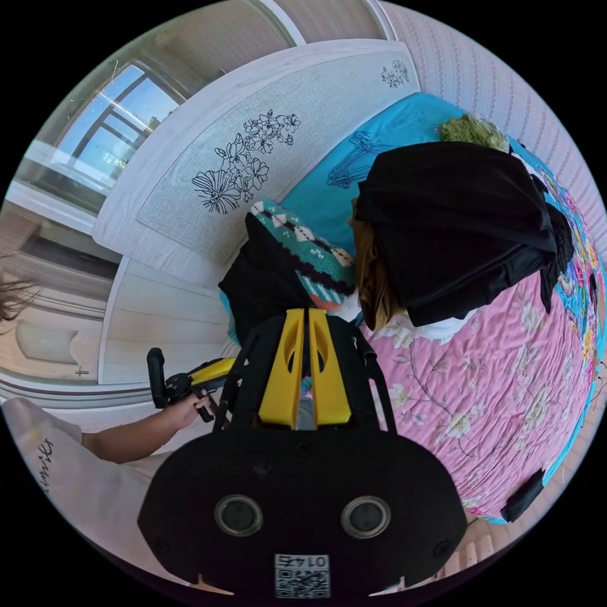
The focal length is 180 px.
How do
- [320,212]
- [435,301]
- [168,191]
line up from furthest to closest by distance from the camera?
[320,212] > [168,191] > [435,301]

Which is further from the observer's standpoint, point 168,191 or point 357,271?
point 168,191

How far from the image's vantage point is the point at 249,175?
0.506 meters

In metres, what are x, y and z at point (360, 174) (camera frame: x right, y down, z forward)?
(0.240, -0.582, 0.615)

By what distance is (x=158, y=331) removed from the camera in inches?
30.32

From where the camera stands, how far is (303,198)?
2.138 ft

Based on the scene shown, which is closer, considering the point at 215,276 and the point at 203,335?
the point at 215,276

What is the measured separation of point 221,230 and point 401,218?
597 millimetres

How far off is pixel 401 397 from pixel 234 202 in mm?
849

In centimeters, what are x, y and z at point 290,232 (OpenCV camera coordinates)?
(-3.0, -15.9, 34.8)

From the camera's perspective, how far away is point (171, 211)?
0.412 m

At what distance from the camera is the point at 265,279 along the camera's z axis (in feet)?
1.353

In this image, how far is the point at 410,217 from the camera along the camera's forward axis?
0.207m

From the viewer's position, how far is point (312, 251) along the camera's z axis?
326mm

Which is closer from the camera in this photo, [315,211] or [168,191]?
[168,191]

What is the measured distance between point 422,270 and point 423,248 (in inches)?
1.22

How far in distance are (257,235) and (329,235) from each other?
1.058ft

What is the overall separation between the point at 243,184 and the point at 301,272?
466 mm

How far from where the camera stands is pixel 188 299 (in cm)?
82.2

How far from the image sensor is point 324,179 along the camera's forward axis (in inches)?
25.28

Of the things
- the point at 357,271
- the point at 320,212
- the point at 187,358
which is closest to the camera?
the point at 357,271

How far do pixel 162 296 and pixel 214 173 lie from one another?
598 mm

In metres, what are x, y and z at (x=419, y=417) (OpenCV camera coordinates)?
(0.355, 0.334, 0.422)
